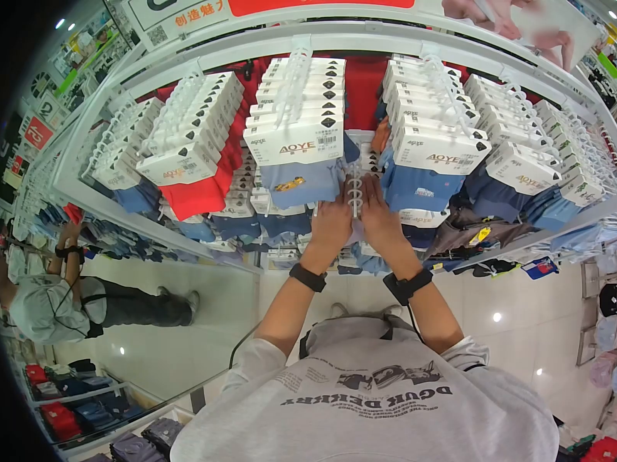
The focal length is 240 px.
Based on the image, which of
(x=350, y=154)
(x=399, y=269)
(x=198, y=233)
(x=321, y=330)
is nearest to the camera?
(x=399, y=269)

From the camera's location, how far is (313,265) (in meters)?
0.416

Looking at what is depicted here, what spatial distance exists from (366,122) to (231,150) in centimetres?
30.8

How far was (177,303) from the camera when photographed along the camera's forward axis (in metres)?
1.371

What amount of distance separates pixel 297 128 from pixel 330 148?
56 mm

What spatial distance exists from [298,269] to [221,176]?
21.1 centimetres

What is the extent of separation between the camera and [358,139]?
50.2 centimetres

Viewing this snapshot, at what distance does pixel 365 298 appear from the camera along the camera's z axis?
53.98 inches

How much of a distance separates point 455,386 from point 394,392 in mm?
78

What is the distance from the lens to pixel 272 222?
0.608 metres

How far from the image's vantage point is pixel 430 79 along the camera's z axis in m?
0.273

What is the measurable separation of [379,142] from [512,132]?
22.2 cm

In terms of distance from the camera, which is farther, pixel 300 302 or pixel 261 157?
pixel 300 302

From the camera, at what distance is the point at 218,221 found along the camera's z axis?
61.1 centimetres

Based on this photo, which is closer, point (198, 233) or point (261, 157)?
point (261, 157)

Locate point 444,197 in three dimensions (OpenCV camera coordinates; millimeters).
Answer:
(216, -57, 333)

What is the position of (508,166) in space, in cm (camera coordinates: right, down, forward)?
(26.5, -9.4, 22.8)

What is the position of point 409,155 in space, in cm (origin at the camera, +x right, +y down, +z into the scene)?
(12.4, -9.8, 26.8)

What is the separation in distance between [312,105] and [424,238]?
0.453 m

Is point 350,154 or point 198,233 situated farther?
point 198,233

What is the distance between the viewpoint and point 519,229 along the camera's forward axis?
0.508 m

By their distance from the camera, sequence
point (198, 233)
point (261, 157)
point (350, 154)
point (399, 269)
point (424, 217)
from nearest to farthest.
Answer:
point (261, 157) < point (399, 269) < point (350, 154) < point (424, 217) < point (198, 233)

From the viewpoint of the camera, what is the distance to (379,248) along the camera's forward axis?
0.415 metres
